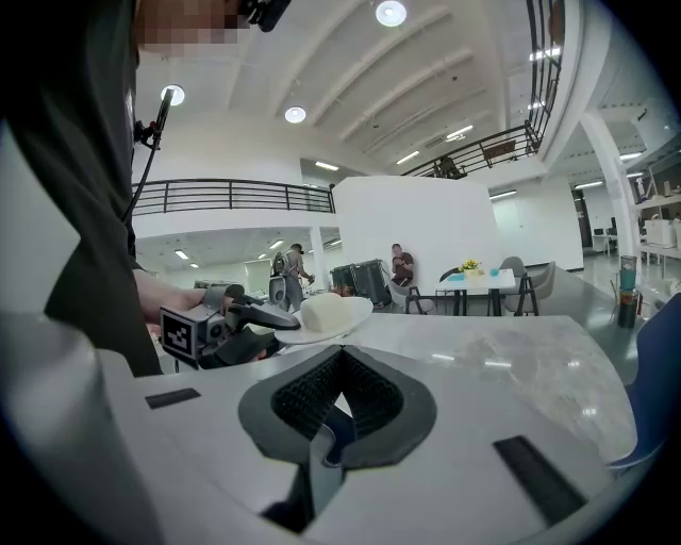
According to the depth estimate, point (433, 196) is 2.8 m from the camera.
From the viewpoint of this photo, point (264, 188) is 3.9 m away.
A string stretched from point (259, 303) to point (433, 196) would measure 3.6 m.
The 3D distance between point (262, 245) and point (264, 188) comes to 2.2 m.
